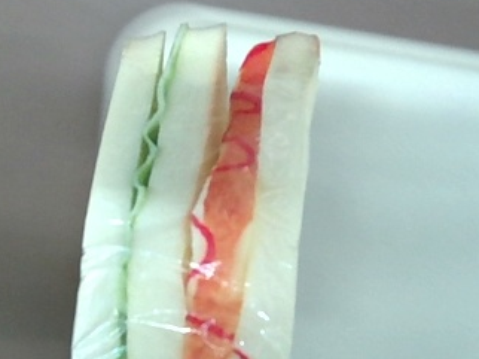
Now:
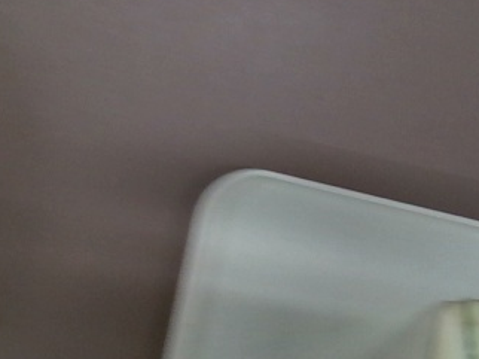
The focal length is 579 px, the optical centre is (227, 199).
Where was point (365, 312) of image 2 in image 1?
[334, 191]
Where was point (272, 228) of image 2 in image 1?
hidden
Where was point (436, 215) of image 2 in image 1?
[417, 57]
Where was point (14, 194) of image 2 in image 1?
out of view
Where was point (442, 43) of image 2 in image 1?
out of view
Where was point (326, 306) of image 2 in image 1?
hidden
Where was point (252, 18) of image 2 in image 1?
out of view
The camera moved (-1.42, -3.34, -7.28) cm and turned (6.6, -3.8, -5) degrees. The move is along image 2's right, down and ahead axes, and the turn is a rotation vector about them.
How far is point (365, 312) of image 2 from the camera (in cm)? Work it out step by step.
Match in image 1: (334, 191)
Lens distortion: small
Corrected for the turn = (334, 191) rotated by (-6.6, 3.8, 5) degrees = (372, 269)
Parallax in y = 269 - 312 = -43 px
Pixels from centre = 269 - 199 = 70 px
Depth = (focal length · move down - pixels from centre · move ahead) / parallax = (579 · (-3.34) - 70 · (-7.28)) / (-43) = (-1933.86 - (-509.6)) / (-43) = -1424.26 / (-43) = 33.1 cm
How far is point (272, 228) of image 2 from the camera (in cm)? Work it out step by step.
Match in image 1: hidden, so can't triangulate
Depth by eye ≈ 33.3 cm
